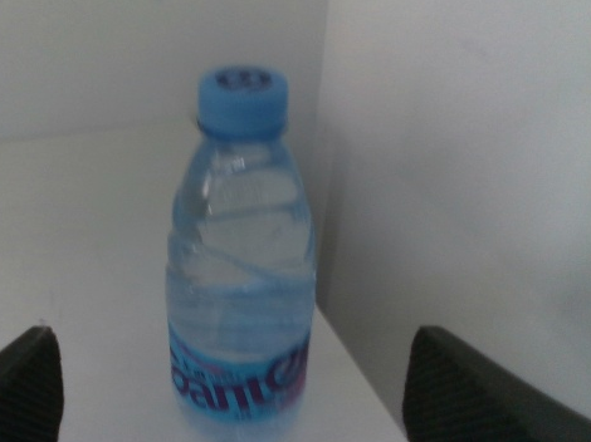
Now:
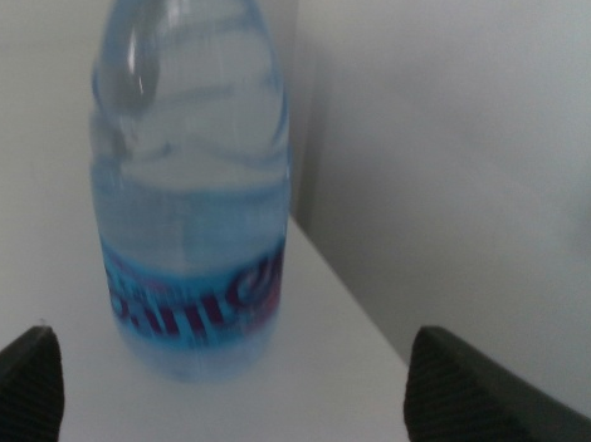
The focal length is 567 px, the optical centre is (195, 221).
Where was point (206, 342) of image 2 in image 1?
[249, 415]
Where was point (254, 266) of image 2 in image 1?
[288, 356]
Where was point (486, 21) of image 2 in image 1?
[479, 134]
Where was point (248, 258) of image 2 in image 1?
[284, 350]
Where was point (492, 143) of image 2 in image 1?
[488, 235]
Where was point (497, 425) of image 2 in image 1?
on the gripper
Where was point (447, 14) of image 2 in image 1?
[447, 123]
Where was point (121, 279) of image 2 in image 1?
[185, 362]
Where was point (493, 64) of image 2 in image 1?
[487, 170]
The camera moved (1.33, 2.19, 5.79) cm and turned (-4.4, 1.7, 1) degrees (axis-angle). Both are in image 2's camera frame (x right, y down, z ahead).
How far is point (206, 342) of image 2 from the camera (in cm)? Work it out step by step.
Same point in image 1: (249, 415)
Lens distortion: small
With the camera's turn undone = (249, 415) rotated by (4.4, -1.7, -1) degrees = (234, 366)
Parallax in x = 234 - 206 = 28 px
Pixels from centre = 234 - 195 = 39 px
Depth = (focal length * move right - pixels from centre * move ahead) / parallax = (567 * 1.33 - 39 * 5.79) / 28 = (754.11 - 225.81) / 28 = 528.3 / 28 = 18.9 cm
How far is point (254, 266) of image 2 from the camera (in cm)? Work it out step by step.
Same point in image 1: (288, 356)
Lens distortion: small
With the camera's turn undone = (288, 356) rotated by (4.4, -1.7, -1) degrees = (271, 309)
Parallax in y = 309 - 266 = 43 px
Pixels from centre = 309 - 221 = 88 px
Depth = (focal length * move down - pixels from centre * move ahead) / parallax = (567 * 2.19 - 88 * 5.79) / 43 = (1241.73 - 509.52) / 43 = 732.21 / 43 = 17.0 cm
